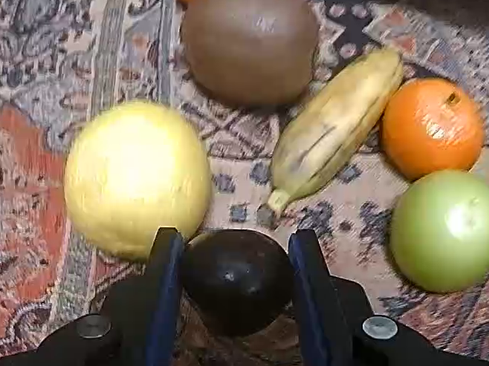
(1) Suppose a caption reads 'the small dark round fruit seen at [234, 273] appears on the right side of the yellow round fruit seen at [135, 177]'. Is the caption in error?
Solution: No
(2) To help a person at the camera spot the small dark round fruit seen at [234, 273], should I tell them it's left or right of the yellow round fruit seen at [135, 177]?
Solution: Right
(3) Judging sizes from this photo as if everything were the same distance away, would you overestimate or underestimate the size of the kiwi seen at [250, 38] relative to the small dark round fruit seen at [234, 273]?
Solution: Underestimate
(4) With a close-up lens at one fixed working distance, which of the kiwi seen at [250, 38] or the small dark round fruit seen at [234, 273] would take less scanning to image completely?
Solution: The small dark round fruit
